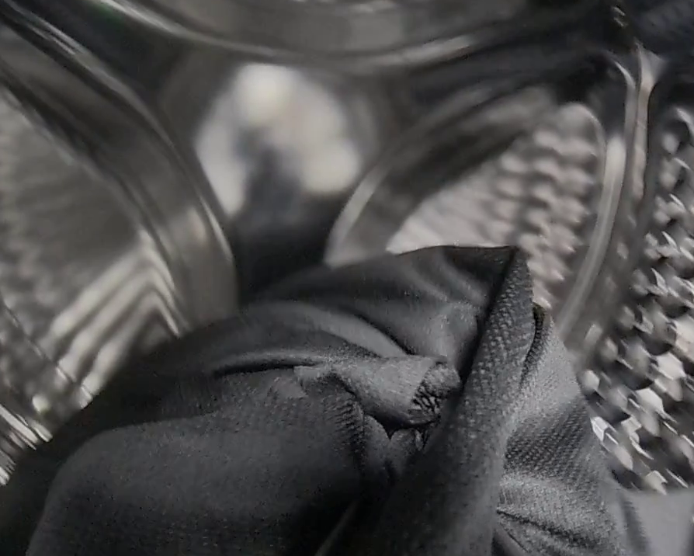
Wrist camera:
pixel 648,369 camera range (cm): 22.7
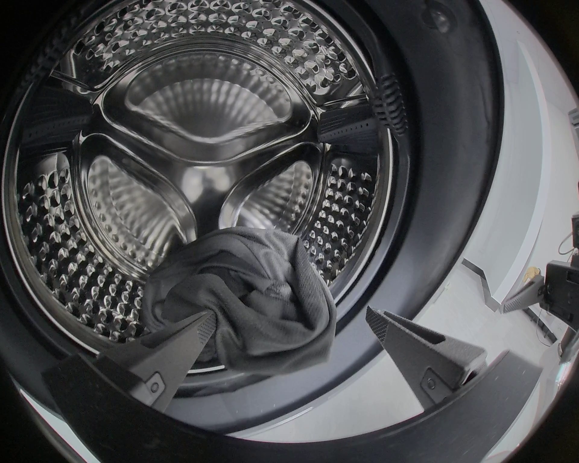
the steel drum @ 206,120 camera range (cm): 19.5
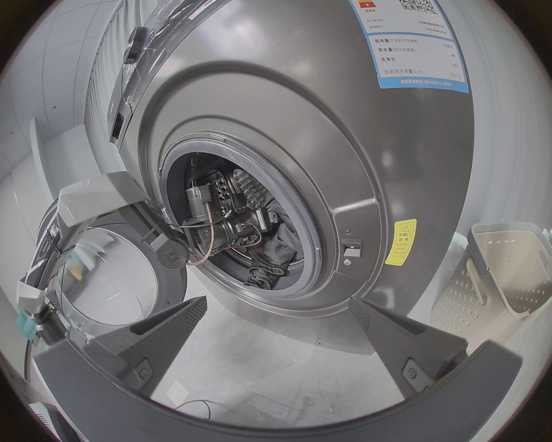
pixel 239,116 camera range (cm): 12.1
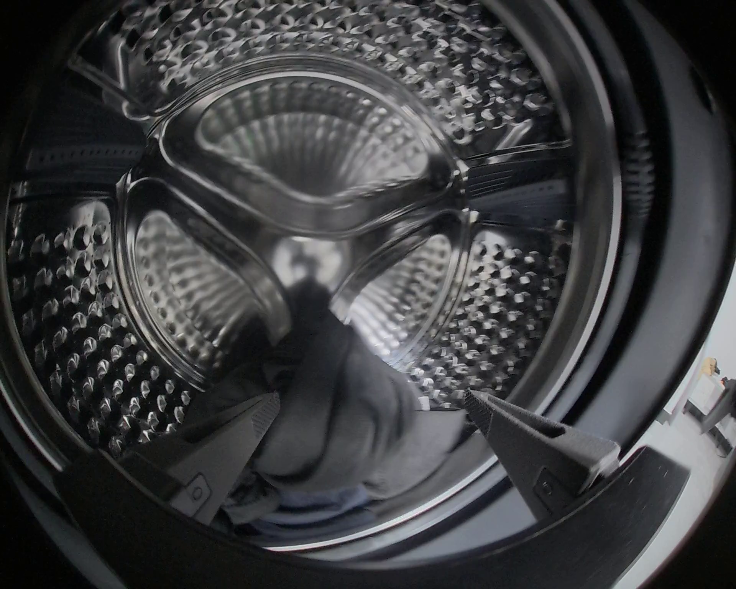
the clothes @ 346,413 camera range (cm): 12.4
